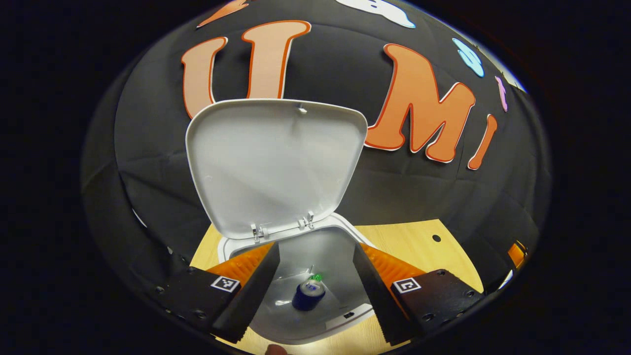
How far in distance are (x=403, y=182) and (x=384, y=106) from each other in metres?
0.296

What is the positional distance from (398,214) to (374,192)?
0.249 meters

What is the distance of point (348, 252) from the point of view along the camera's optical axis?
28.7 cm

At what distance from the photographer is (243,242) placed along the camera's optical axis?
8.34 inches

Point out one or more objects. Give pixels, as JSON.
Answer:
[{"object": "white desktop bin", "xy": [340, 323]}, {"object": "blue pop can", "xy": [308, 295]}]

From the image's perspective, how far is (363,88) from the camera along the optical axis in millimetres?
261

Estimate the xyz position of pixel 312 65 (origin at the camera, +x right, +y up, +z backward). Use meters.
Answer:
(-0.007, 0.258, -0.223)

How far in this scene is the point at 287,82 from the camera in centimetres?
24.4

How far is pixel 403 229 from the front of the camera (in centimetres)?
66.8

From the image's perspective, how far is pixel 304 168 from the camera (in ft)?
0.646

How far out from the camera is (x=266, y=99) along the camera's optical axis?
0.366ft

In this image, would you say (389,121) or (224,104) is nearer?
(224,104)

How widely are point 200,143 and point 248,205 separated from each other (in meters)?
0.107

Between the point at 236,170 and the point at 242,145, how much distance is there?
0.106 feet

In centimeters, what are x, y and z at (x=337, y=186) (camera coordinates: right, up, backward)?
(3.6, -0.6, -25.8)

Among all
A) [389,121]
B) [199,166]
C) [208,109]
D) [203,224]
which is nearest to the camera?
[208,109]

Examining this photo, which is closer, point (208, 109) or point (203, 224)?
point (208, 109)

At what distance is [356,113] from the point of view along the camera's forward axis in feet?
0.563
